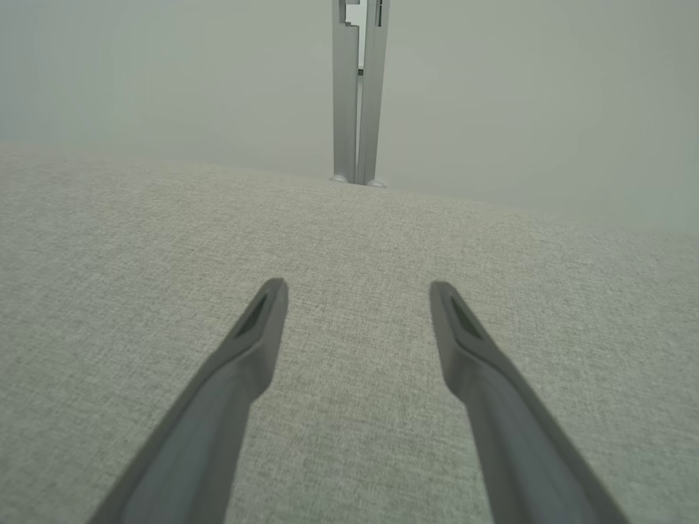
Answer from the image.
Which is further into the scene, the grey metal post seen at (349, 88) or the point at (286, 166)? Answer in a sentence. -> Between the grey metal post seen at (349, 88) and the point at (286, 166), the greater distance from the camera belongs to the point at (286, 166).
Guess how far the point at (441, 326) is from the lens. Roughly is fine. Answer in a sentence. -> The point at (441, 326) has a depth from the camera of 95 millimeters.
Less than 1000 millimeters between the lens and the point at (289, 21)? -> yes
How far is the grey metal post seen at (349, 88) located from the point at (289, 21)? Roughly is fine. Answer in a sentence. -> The 3D distance between the grey metal post seen at (349, 88) and the point at (289, 21) comes to 126 millimeters.
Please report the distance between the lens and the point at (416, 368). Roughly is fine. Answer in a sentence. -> Judging by eye, the point at (416, 368) is 156 millimeters from the camera.
